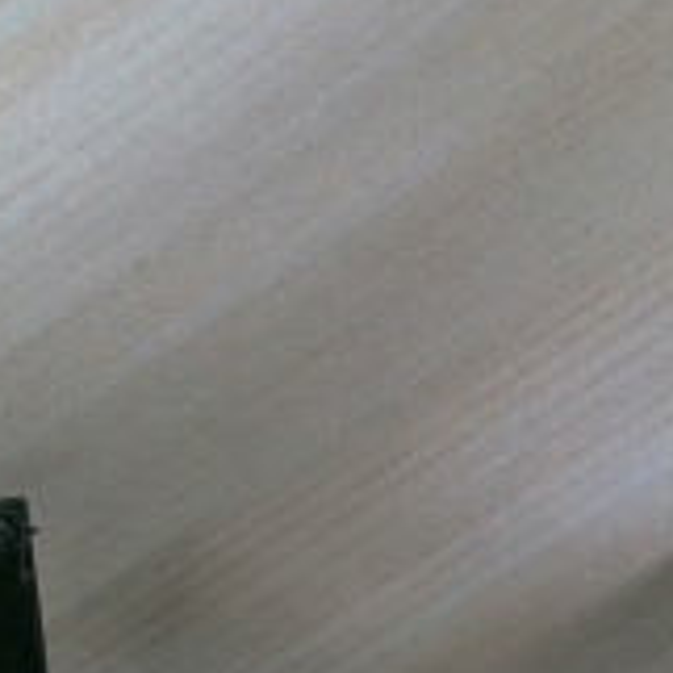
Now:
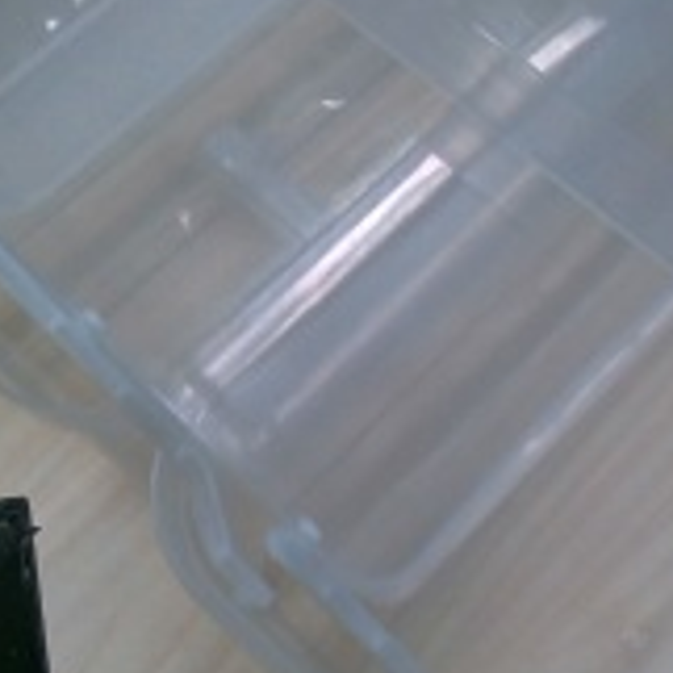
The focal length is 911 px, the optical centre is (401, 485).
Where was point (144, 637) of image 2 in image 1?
out of view
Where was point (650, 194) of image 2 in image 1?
out of view
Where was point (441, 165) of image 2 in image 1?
out of view
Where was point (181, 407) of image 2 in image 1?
out of view
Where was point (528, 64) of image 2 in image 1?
out of view
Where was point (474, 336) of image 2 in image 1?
out of view
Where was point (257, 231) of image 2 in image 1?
out of view
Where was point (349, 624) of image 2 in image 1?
out of view
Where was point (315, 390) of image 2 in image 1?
out of view
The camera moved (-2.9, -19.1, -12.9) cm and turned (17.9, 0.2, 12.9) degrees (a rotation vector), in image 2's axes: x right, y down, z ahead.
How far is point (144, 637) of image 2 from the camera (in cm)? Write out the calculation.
Same point in image 1: out of view, so can't triangulate
Estimated depth ≈ 28.6 cm
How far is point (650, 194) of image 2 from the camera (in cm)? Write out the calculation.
Same point in image 1: out of view, so can't triangulate
Estimated depth ≈ 32.5 cm
